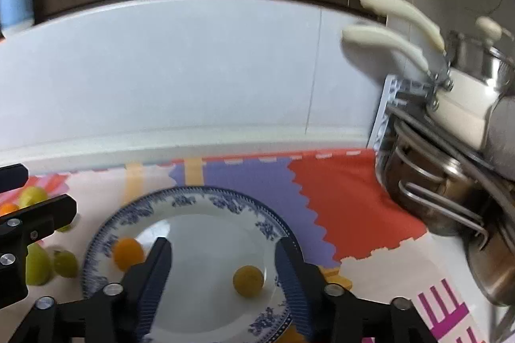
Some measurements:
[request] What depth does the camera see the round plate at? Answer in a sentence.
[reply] It's 254 millimeters away.
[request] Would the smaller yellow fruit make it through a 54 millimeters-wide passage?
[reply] Yes
